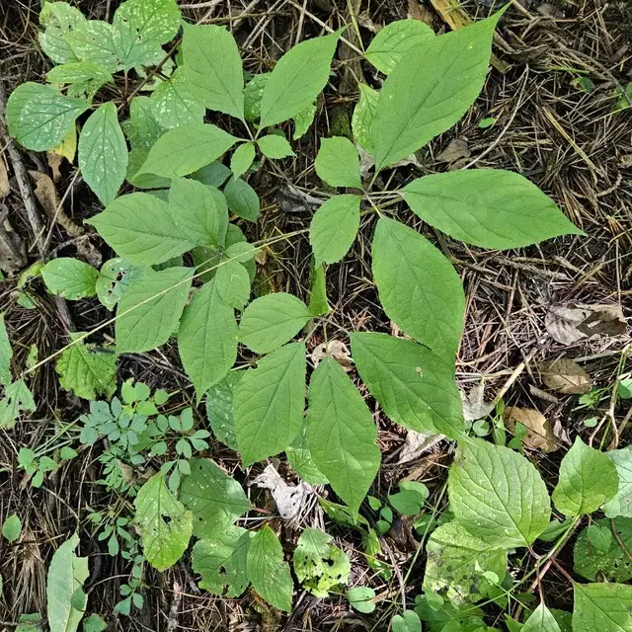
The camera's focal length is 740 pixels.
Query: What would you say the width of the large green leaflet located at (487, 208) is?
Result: Just about 1.8 in.
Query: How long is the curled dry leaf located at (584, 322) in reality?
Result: My estimate is 2.5 in.
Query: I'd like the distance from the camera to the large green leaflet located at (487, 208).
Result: Depth: 17.1 in.
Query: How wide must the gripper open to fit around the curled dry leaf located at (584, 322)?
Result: Best guess: 1.0 in.
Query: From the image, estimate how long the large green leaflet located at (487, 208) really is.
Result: Around 4.2 in, longest side.
